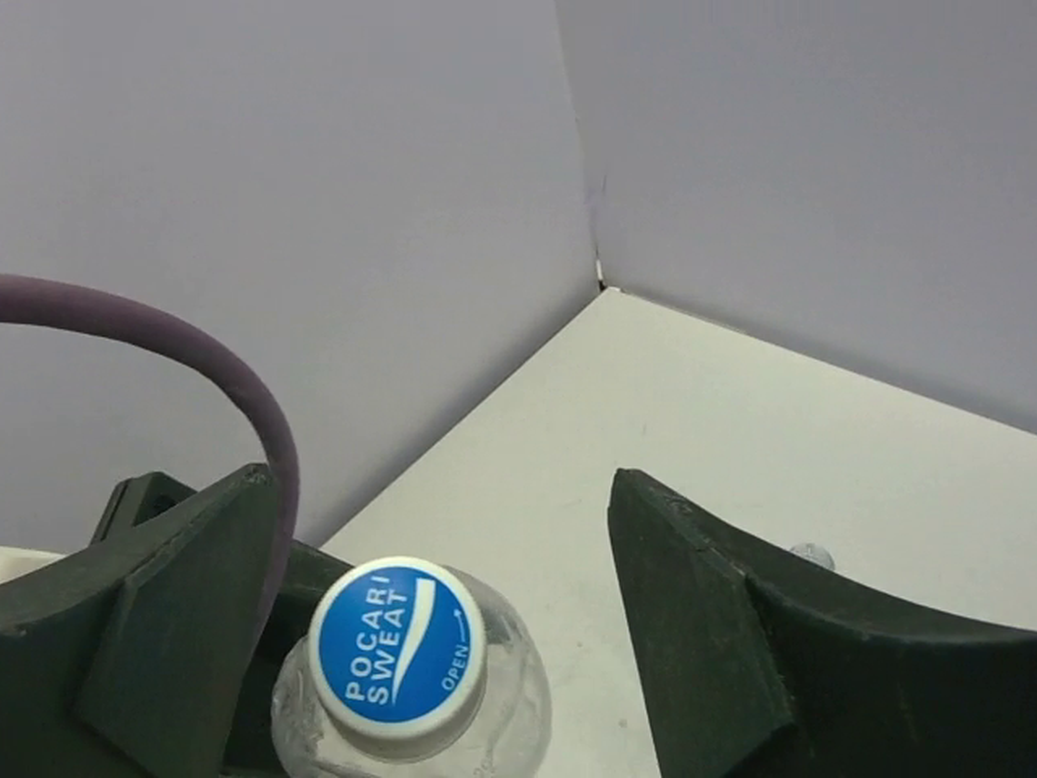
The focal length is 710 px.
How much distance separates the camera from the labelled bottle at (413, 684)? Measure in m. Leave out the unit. 0.109
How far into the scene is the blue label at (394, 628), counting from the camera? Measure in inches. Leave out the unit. 4.5
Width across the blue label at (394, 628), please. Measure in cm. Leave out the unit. 2.4
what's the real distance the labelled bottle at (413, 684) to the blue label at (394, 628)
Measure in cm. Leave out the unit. 0.9
